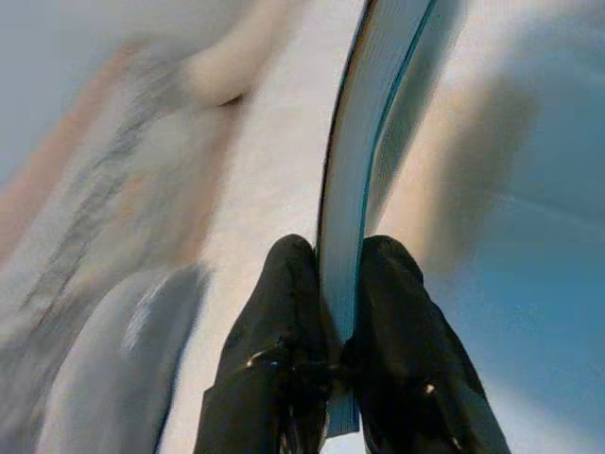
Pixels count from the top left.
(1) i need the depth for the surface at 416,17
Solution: 6.3 centimetres
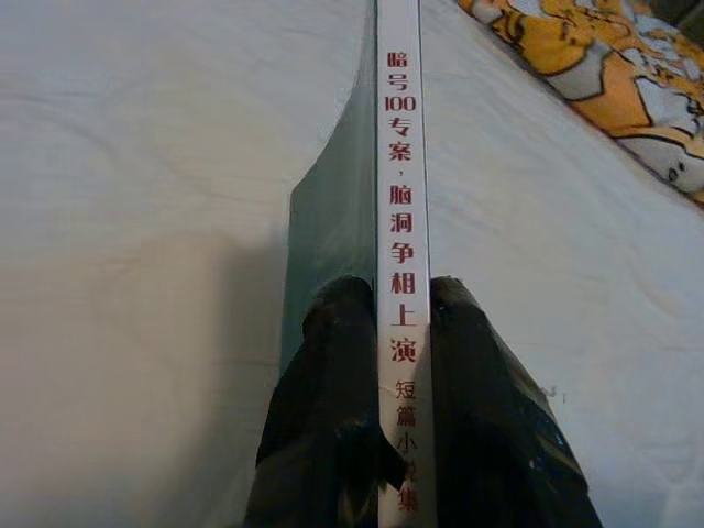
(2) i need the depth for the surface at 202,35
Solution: 35.0 centimetres
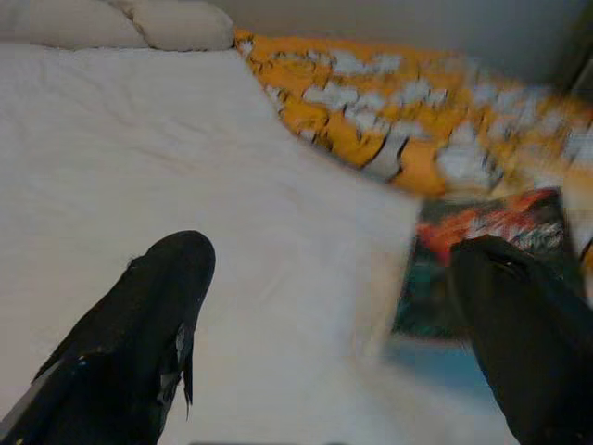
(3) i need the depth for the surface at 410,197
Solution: 60.0 centimetres
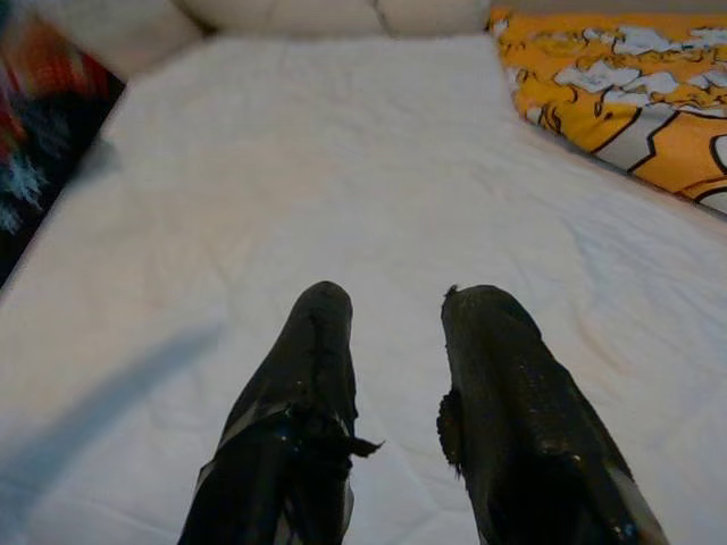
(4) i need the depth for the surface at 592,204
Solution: 51.2 centimetres
